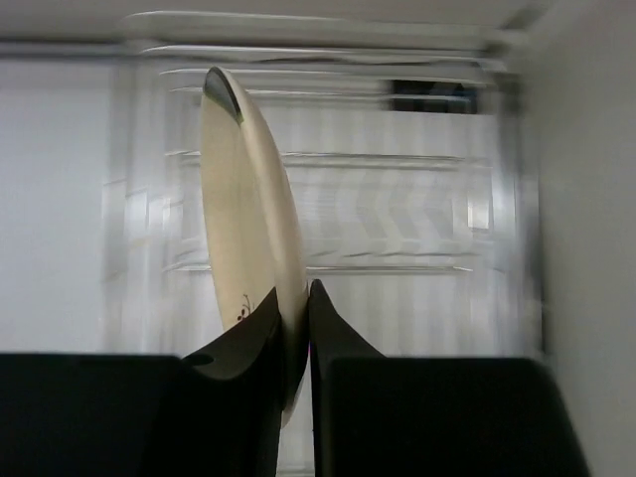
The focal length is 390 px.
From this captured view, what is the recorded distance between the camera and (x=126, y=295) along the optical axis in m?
0.376

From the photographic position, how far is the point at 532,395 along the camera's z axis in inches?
1.24

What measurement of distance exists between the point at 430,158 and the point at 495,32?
0.139 meters

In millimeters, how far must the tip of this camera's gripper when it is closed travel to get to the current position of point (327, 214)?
251

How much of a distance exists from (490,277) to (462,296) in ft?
0.121

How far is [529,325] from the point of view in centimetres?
40.6

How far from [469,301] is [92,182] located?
1.306 feet

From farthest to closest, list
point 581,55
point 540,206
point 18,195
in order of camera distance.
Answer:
1. point 540,206
2. point 18,195
3. point 581,55

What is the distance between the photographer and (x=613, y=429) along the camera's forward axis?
0.336 m

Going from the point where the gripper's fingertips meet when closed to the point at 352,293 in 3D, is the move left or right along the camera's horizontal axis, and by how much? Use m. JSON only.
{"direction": "right", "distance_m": 0.040}

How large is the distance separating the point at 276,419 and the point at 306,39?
39.4 centimetres

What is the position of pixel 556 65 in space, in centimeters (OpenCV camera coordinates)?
(23.7, -17.8, 38.2)

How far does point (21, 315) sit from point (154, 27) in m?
0.304

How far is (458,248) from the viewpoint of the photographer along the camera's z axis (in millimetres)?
404

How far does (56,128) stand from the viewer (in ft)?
1.255

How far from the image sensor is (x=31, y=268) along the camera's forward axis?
14.62 inches

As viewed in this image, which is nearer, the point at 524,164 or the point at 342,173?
the point at 342,173

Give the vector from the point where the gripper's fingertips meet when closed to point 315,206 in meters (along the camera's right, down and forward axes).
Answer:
(0.003, -0.055, 0.246)

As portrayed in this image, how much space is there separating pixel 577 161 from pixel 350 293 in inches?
9.85

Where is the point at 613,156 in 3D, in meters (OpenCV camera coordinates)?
(0.249, -0.074, 0.324)

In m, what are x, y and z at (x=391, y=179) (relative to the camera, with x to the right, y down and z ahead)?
(0.075, -0.067, 0.403)

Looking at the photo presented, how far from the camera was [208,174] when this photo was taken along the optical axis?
218mm

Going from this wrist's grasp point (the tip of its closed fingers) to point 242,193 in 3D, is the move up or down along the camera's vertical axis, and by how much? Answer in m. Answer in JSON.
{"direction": "up", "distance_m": 0.042}

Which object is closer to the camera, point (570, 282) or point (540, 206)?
point (570, 282)

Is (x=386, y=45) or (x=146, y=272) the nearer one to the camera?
(x=146, y=272)

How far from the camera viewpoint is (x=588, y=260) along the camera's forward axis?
1.167 ft

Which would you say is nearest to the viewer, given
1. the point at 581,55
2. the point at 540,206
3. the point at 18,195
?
the point at 581,55
